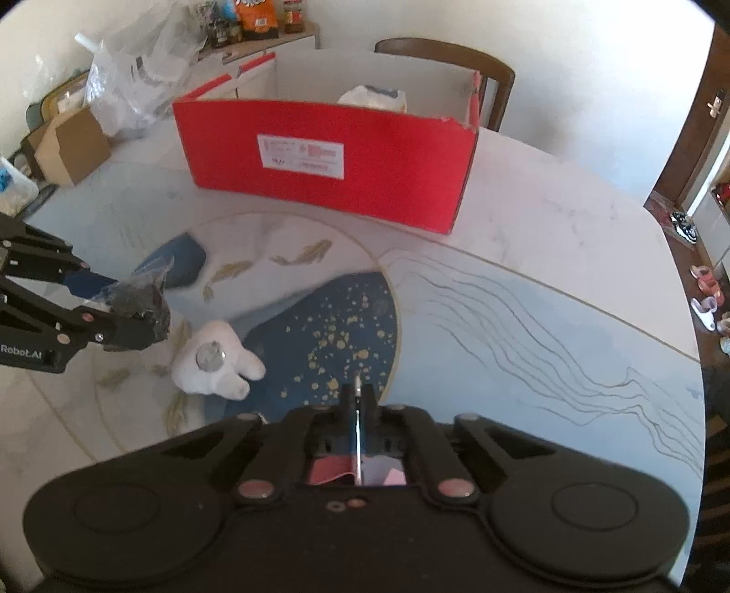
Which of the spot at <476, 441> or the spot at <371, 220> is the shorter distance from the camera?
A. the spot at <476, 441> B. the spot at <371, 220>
A.

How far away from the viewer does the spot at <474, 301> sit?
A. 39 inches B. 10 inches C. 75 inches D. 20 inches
B.

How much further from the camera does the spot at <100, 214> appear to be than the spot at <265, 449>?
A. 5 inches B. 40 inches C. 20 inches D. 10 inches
D.

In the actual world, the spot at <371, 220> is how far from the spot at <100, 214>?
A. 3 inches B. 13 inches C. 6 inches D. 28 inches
B.

